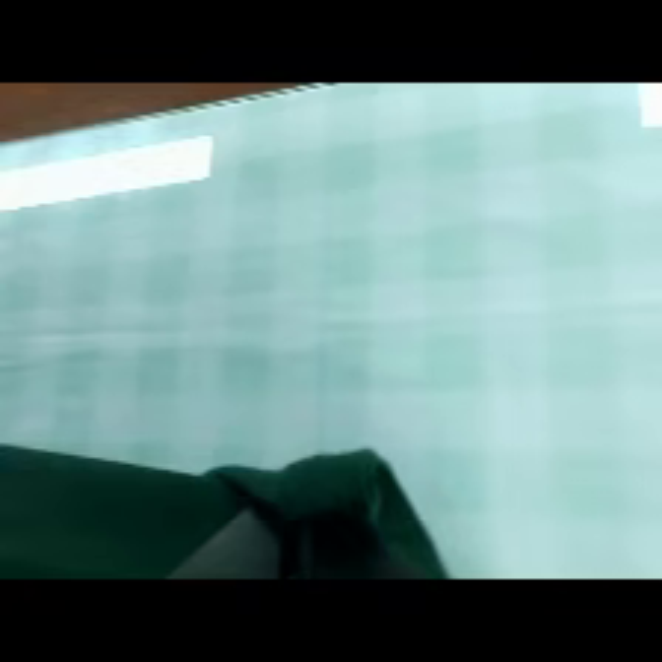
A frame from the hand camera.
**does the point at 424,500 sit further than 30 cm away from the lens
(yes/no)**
yes

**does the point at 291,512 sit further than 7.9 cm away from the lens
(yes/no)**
yes

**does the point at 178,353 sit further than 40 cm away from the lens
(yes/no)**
yes

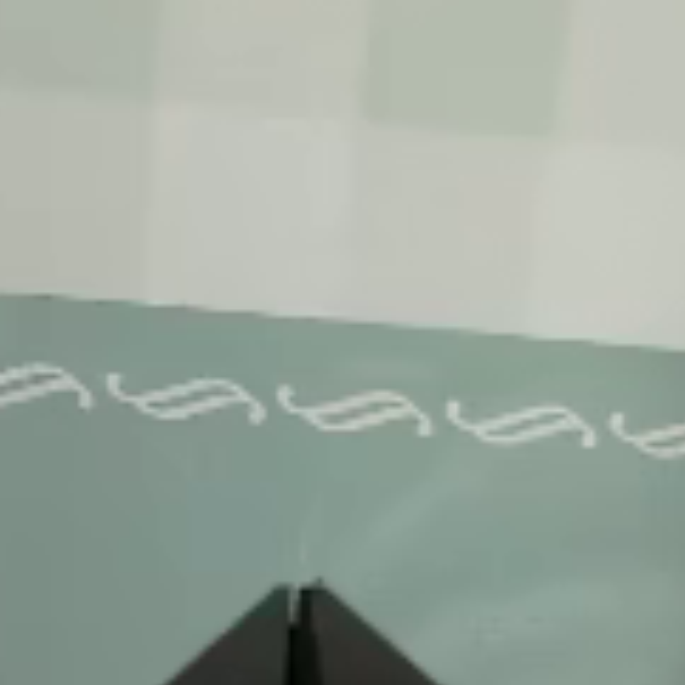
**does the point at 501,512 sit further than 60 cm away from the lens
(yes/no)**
no

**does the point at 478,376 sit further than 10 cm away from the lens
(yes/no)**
yes

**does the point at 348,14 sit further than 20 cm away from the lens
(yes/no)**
yes

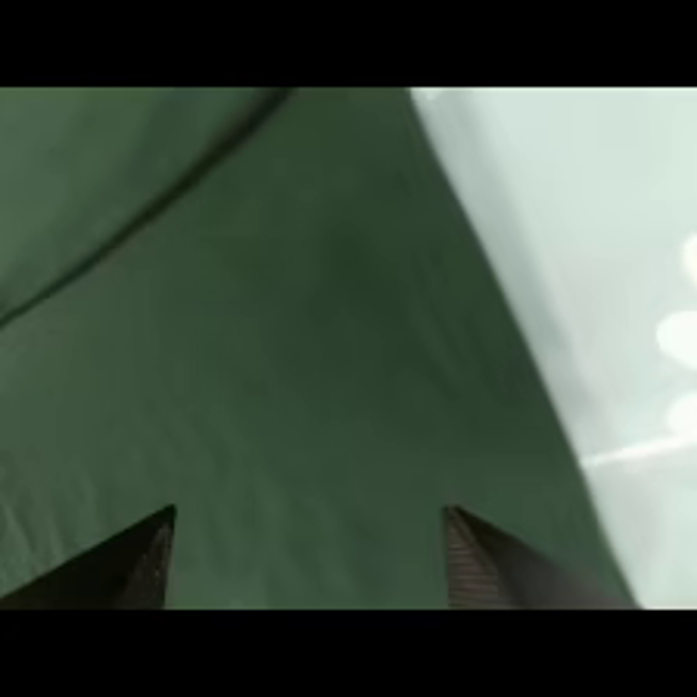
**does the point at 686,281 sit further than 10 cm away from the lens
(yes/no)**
yes

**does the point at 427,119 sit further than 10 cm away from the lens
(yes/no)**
yes

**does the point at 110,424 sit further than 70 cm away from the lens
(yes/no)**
no

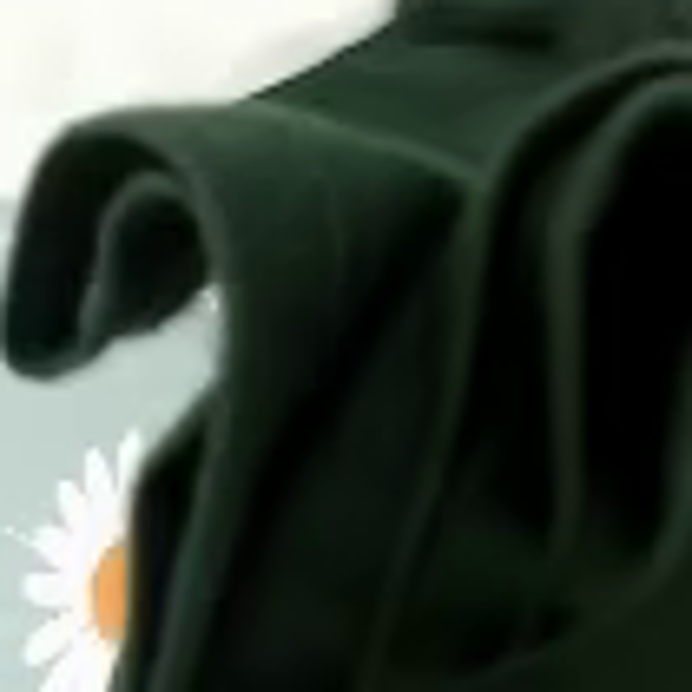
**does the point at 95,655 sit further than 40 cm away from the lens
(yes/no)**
yes

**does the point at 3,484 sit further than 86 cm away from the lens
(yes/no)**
no

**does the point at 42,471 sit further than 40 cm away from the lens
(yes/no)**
yes

